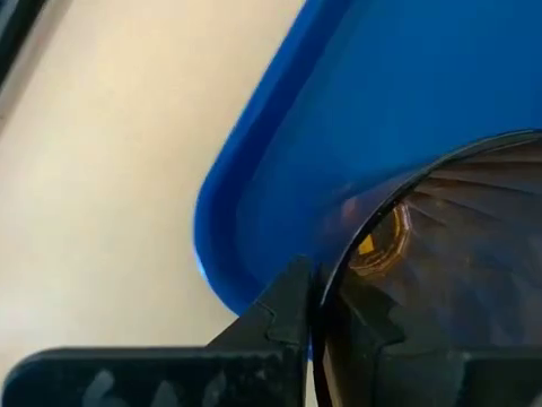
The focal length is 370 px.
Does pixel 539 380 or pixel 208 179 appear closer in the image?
pixel 539 380

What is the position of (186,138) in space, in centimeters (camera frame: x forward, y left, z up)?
(24.7, 5.6, 4.4)

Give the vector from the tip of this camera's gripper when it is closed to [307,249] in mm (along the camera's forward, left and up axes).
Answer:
(133, -11, -10)

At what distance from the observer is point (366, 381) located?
6.1 cm

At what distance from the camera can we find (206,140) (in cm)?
24.6

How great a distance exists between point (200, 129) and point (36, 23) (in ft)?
0.446

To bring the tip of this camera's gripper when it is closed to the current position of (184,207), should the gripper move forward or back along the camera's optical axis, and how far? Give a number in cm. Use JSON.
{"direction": "forward", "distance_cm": 13.9}

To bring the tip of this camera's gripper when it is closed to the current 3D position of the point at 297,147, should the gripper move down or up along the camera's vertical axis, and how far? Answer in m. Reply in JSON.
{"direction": "up", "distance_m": 0.057}

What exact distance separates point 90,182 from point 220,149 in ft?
0.304

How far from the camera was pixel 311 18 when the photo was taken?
0.776 feet

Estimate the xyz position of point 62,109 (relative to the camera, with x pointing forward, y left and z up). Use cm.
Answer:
(25.4, 14.3, 6.5)

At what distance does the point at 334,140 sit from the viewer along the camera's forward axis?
242 millimetres

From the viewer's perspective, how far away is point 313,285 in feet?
0.290

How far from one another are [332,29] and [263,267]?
0.164m

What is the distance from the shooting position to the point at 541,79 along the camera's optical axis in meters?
0.228

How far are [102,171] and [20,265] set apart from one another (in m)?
0.089

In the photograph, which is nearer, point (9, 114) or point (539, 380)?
point (539, 380)

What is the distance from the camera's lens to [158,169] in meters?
0.249

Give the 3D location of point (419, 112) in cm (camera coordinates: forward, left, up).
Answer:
(23.6, -9.7, 6.0)

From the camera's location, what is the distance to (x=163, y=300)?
25.0 cm

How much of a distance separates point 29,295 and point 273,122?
0.208 meters

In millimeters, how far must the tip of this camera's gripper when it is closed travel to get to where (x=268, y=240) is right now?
137

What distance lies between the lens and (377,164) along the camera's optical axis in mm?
239

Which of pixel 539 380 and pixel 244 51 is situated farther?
pixel 244 51

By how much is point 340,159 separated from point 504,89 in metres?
0.114
